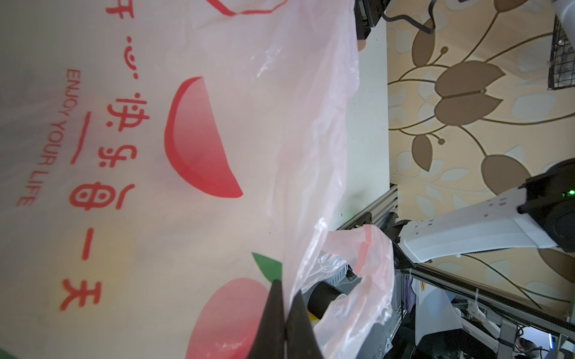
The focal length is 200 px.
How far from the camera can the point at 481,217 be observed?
0.973ft

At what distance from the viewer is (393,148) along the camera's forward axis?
710mm

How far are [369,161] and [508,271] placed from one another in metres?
0.471

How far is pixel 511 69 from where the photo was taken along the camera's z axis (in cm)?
47.7

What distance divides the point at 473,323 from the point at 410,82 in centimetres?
110.2

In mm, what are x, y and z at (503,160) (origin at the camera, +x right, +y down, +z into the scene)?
(558, -53, 518)

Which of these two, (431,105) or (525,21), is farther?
(431,105)

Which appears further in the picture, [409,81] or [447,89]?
[409,81]

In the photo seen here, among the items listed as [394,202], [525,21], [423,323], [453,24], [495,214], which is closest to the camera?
[495,214]

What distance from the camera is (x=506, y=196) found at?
0.288m

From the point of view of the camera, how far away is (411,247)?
39.0cm

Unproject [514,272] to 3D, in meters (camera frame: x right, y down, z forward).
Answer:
(0.621, 0.229, 0.548)

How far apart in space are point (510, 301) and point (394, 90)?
2.130 feet

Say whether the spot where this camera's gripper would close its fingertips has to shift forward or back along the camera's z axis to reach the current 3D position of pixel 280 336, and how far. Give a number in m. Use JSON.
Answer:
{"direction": "back", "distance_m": 0.028}

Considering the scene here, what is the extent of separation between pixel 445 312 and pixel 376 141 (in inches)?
37.17

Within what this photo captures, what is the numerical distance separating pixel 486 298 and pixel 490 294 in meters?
0.015

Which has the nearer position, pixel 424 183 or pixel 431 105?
pixel 431 105

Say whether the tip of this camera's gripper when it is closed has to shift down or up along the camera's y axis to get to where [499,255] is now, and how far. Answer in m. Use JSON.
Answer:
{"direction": "down", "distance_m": 0.138}

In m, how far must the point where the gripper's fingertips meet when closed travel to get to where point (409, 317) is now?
1.128

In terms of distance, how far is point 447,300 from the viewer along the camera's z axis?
38.59 inches

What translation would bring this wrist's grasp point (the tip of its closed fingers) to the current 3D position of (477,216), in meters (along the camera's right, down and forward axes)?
(0.288, -0.004, 0.210)

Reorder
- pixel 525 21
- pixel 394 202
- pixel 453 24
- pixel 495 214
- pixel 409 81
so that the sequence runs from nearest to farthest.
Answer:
pixel 495 214 → pixel 525 21 → pixel 453 24 → pixel 409 81 → pixel 394 202

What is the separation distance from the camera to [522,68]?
464mm

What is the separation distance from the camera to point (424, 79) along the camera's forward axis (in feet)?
1.987

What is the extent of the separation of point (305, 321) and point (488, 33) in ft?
2.459

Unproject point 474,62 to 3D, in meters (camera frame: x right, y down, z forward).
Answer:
(0.484, -0.291, 0.520)

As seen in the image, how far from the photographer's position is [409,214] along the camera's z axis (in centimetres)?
72.2
